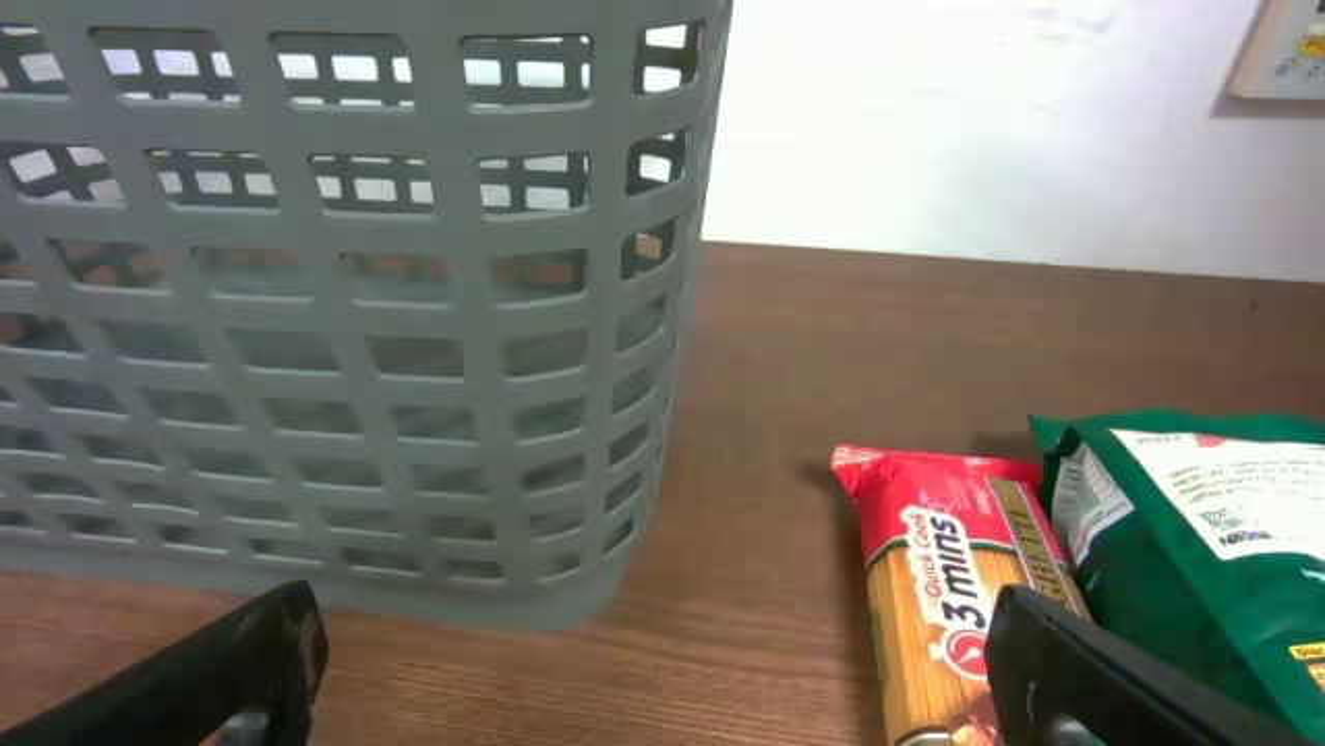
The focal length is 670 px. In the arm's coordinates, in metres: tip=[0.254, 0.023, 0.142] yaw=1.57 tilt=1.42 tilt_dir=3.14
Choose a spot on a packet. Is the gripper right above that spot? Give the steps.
Packet: pixel (955, 525)
Spot straight below the gripper: below the picture
Error right in the picture ≈ 0.121 m
Error up in the picture ≈ 0.132 m
Picture right, in the arm's axes = (cos(yaw), sin(yaw)) = (cos(1.57), sin(1.57)) = (0.001, 1.000)
Picture up, in the arm's axes = (-sin(yaw), cos(yaw)) = (-1.000, 0.001)
Move = error right × picture right + error up × picture up = 0.121 × (0.001, 1.000) + 0.132 × (-1.000, 0.001) = (-0.132, 0.121) m
New position = tip + move = (0.254, 0.023) + (-0.132, 0.121) = (0.122, 0.144) m
Length of the move = √((-0.132)² + 0.121²) = 0.179 m
Lined up (within 0.02 m)? 0.179 ≥ 0.02, so no
